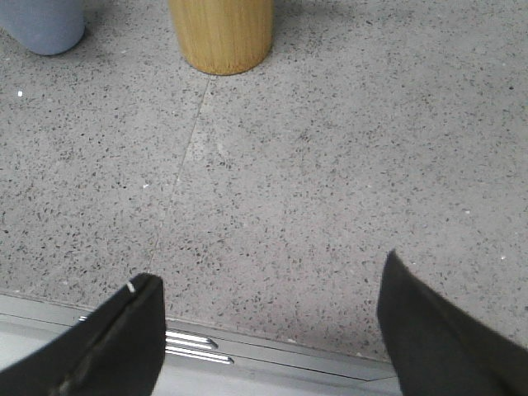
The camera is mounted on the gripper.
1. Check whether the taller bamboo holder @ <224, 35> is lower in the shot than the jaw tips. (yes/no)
No
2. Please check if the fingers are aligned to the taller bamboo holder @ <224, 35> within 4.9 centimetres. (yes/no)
No
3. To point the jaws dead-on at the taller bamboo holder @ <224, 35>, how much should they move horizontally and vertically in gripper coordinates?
Left by 3.1 centimetres; up by 7.1 centimetres
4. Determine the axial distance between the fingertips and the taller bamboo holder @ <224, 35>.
21.9 centimetres
